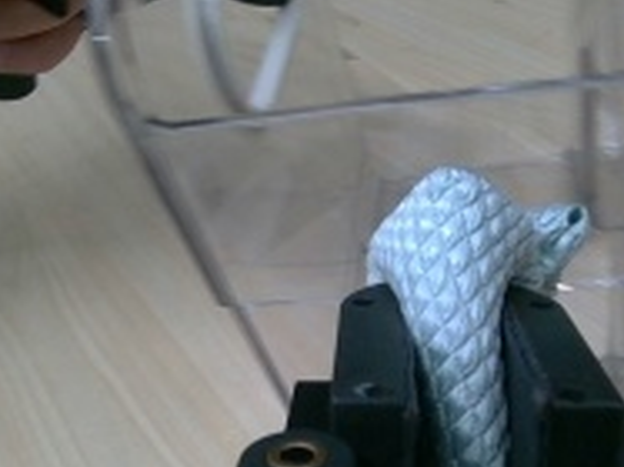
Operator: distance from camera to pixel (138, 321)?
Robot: 27.7 cm
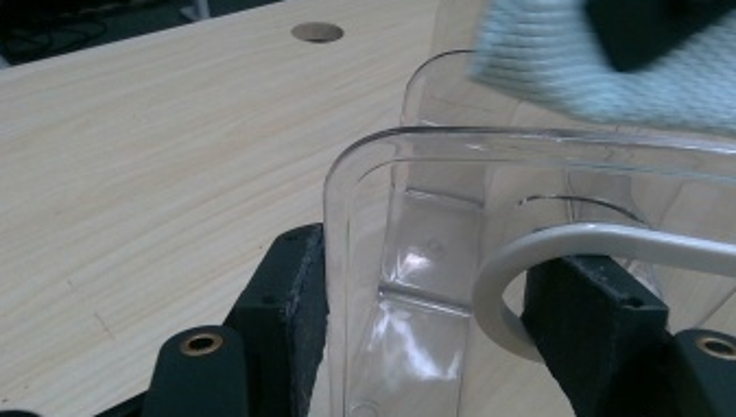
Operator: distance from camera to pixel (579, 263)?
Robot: 7.9 cm
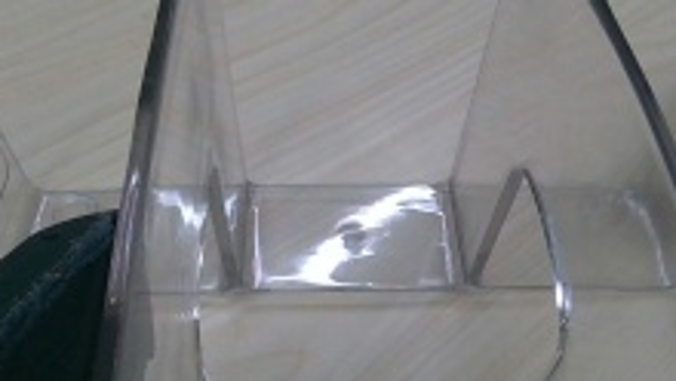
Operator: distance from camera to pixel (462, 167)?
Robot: 25.4 cm
